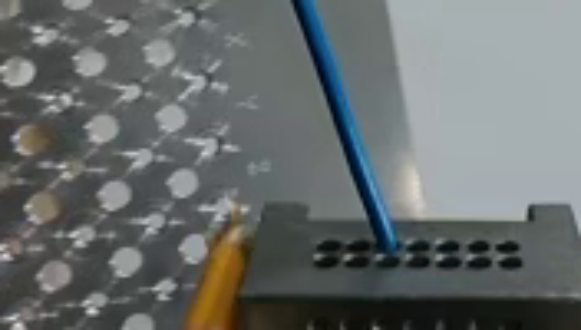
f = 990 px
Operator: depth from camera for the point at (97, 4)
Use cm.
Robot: Approx. 30.1 centimetres.
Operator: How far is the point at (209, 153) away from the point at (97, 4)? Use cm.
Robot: Approx. 5.5 centimetres.
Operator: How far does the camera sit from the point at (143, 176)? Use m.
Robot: Approx. 0.303 metres.
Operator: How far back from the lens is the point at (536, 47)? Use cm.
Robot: Approx. 93.5 centimetres.
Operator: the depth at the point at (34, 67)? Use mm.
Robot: Approx. 299 millimetres.
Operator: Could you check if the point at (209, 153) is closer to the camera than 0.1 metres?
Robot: No.
